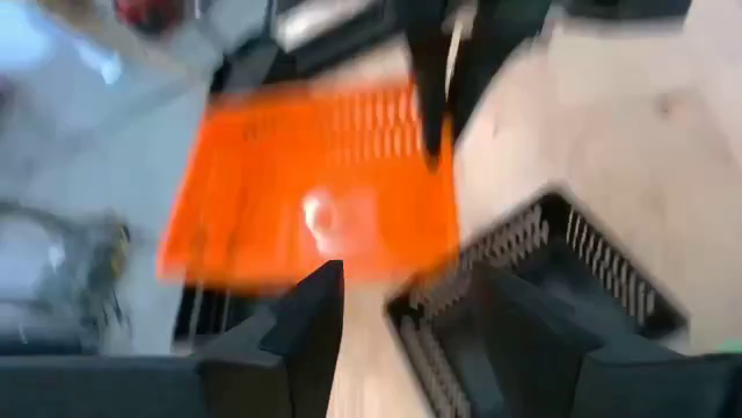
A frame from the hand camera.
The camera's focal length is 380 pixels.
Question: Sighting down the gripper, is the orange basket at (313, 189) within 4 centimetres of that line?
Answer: No.

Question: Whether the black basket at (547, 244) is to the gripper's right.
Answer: Yes.

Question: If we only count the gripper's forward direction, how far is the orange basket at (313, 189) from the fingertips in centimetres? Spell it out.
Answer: Fifteen centimetres.

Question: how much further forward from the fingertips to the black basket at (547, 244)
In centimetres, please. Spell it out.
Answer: Seventeen centimetres.

